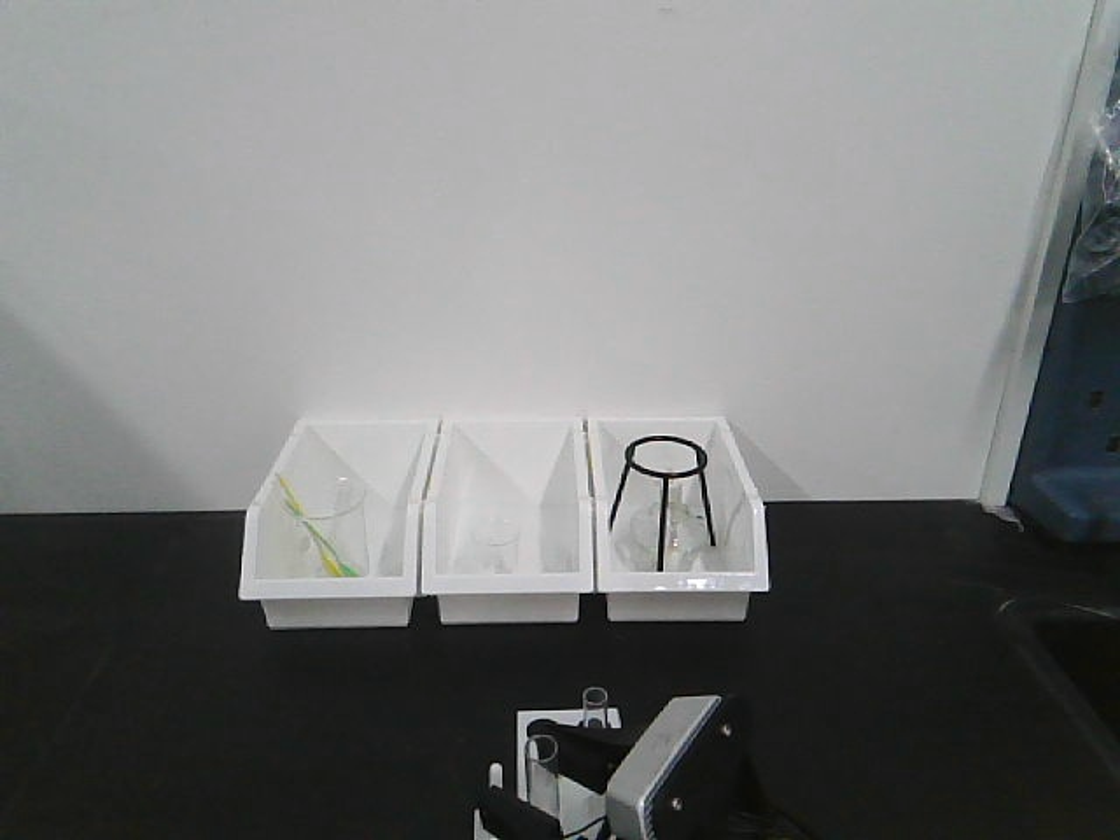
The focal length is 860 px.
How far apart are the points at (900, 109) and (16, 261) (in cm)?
88.6
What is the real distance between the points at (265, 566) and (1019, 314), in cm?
80.6
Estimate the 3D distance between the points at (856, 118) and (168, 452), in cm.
81.1
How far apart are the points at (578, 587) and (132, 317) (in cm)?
54.5
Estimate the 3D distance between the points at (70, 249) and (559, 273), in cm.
49.1
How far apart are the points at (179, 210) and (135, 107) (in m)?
0.100
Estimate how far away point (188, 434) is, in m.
0.959
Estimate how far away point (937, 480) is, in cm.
101.2
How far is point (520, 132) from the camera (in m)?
0.831
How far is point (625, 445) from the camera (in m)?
0.953
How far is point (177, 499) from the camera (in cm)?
99.4
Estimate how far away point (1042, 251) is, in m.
0.885
